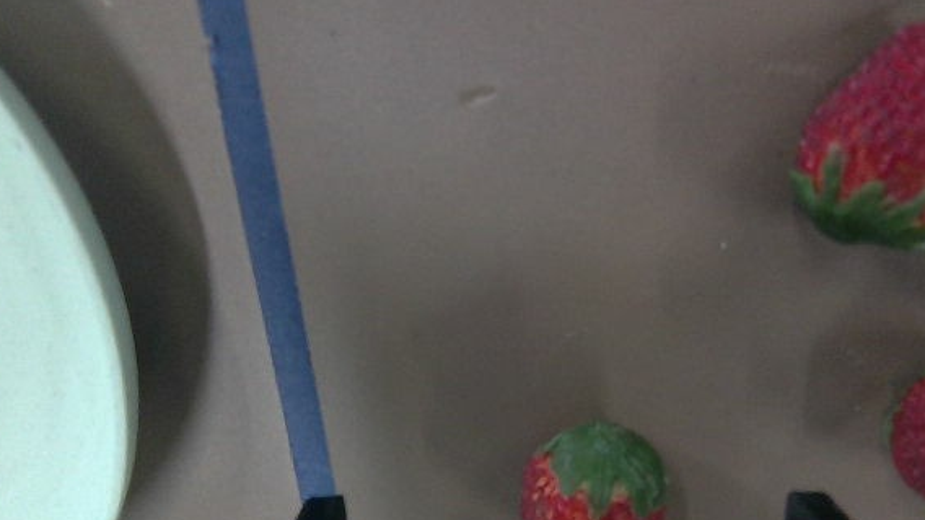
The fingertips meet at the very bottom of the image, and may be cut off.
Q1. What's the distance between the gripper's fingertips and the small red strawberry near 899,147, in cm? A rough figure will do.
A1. 9

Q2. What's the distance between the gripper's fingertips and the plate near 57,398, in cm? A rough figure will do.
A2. 12

